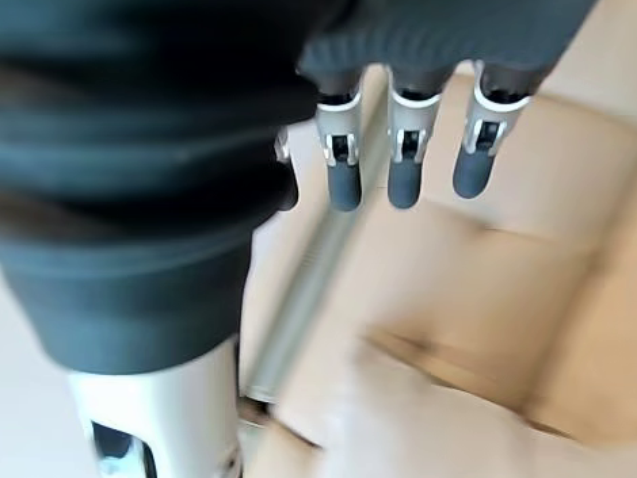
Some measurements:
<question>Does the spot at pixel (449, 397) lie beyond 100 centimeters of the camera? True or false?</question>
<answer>False.</answer>
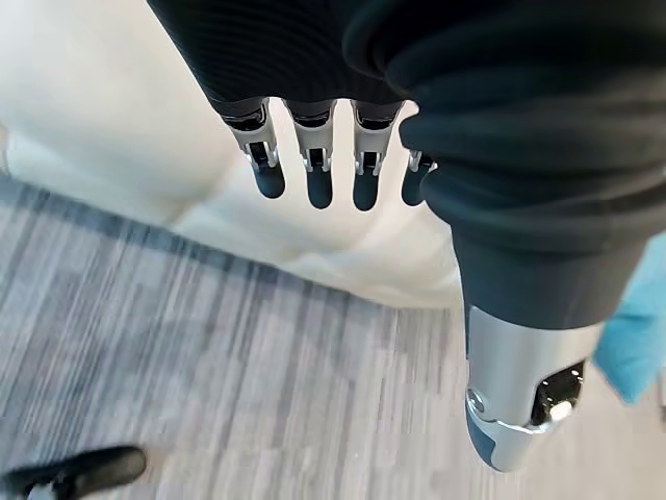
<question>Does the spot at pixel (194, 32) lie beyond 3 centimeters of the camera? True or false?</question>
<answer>True.</answer>
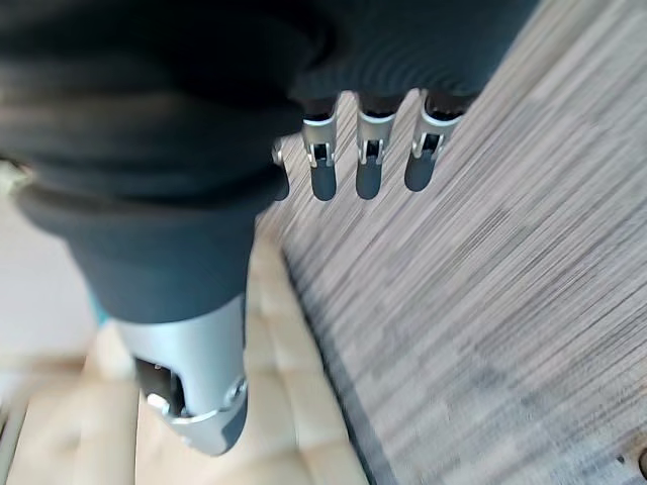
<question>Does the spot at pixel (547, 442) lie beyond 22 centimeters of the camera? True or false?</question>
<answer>True.</answer>
